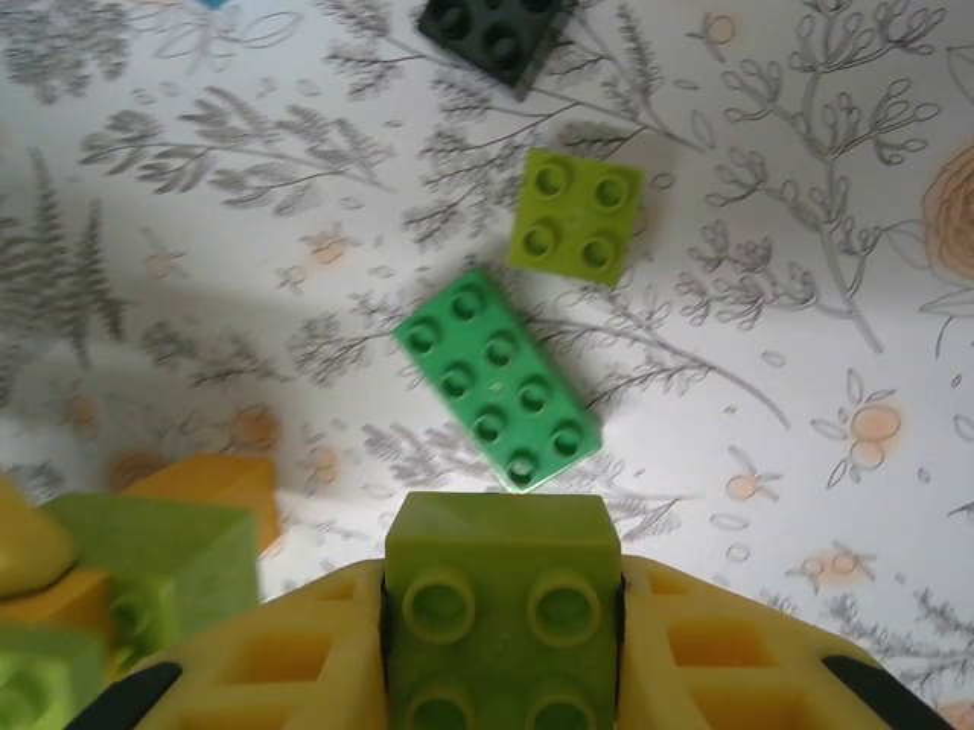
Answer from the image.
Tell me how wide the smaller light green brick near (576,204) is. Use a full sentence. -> Width-wise, the smaller light green brick near (576,204) comes in at 3.1 centimeters.
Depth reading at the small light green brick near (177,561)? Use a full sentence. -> The estimated depth of the small light green brick near (177,561) from the camera is 14.0 centimeters.
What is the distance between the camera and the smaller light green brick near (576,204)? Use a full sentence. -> The camera is separated from the smaller light green brick near (576,204) by 15.7 centimeters.
